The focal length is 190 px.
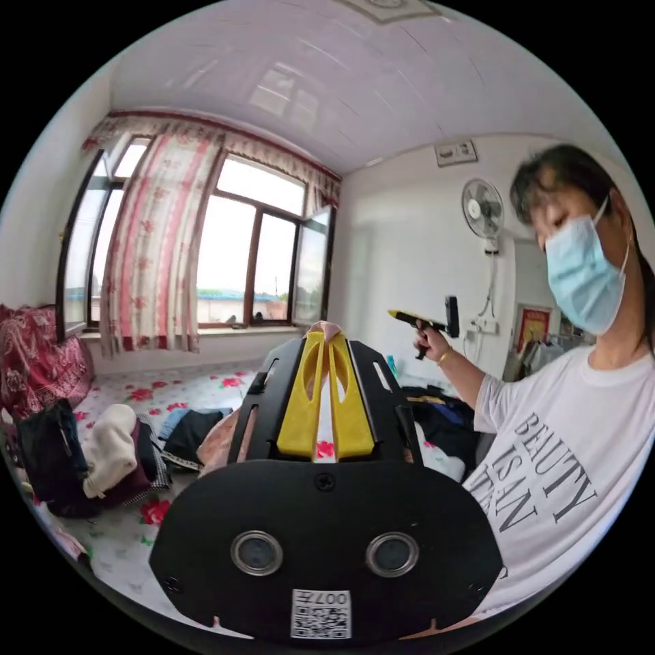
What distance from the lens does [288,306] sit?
2.484 metres

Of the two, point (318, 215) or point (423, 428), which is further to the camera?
point (318, 215)

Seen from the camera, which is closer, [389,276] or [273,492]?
[273,492]

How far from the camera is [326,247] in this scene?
2048 millimetres

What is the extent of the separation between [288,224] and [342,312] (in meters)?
1.369

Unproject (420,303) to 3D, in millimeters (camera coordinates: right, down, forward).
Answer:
(859, -268, 1697)

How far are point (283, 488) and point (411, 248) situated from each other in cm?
206.9

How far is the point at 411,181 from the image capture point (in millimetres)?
1624

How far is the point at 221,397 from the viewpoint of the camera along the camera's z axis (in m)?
1.202

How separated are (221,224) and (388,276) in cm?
189.8

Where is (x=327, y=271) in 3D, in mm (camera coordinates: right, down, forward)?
(-28, -666, 2060)

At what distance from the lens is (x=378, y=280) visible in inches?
79.44

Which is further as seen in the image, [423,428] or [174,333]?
[174,333]

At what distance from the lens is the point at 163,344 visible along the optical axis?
1.285 meters

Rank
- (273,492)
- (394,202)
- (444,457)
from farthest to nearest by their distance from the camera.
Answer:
(394,202) → (444,457) → (273,492)

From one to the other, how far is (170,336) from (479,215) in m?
2.626

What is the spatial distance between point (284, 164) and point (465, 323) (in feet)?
8.511

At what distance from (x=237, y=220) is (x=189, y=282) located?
0.943 m

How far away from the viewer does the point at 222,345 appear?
67.28 inches

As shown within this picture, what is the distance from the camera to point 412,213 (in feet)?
5.487

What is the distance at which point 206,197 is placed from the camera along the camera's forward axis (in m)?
1.337

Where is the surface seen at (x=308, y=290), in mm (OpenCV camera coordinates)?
(-273, -503, 2302)

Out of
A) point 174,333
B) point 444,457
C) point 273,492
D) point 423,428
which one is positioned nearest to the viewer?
point 273,492
